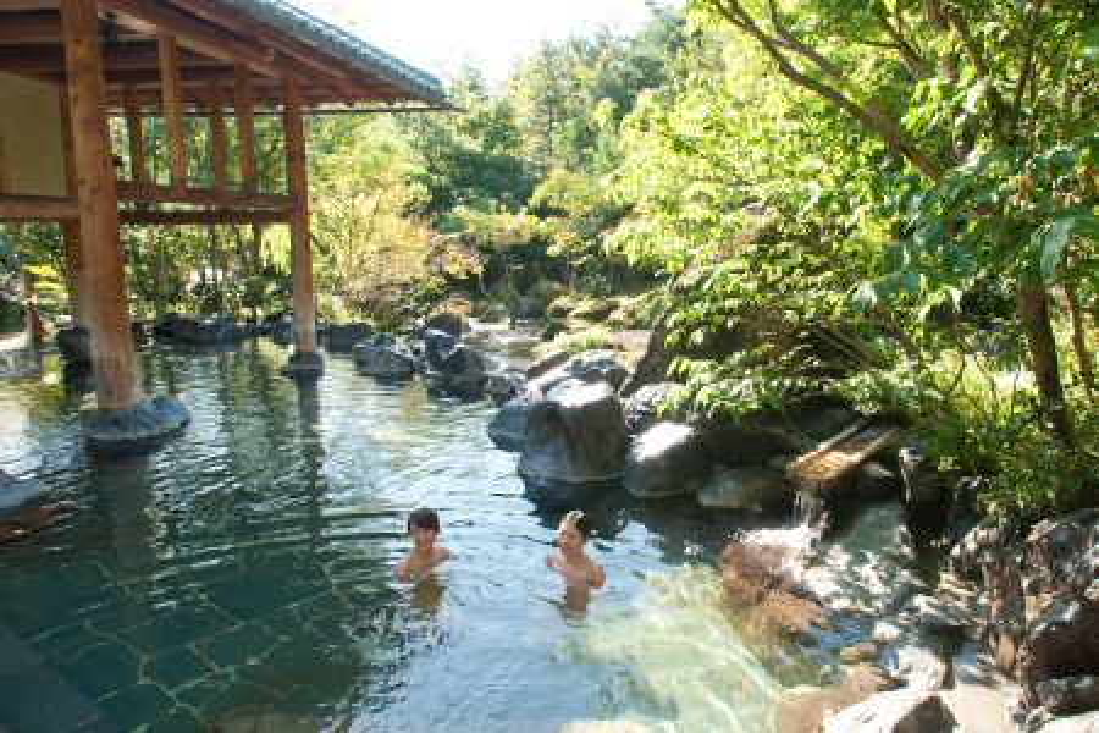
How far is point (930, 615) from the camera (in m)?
4.52
